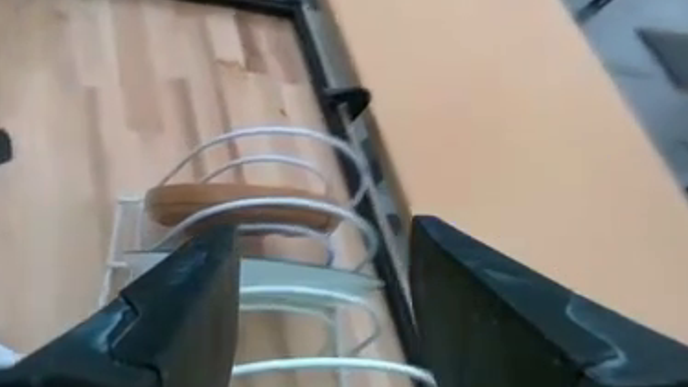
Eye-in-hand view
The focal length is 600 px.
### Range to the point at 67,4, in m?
0.676

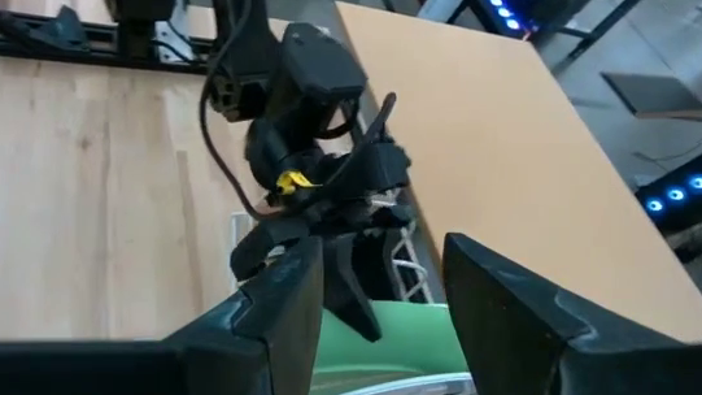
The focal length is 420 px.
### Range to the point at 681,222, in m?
2.316

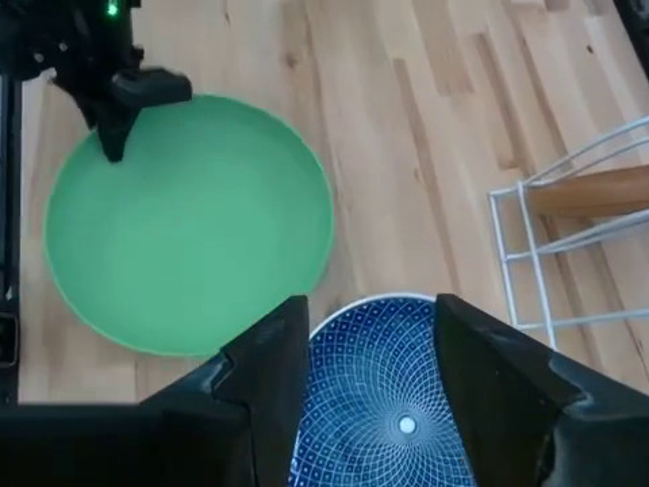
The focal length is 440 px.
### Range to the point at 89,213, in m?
0.403

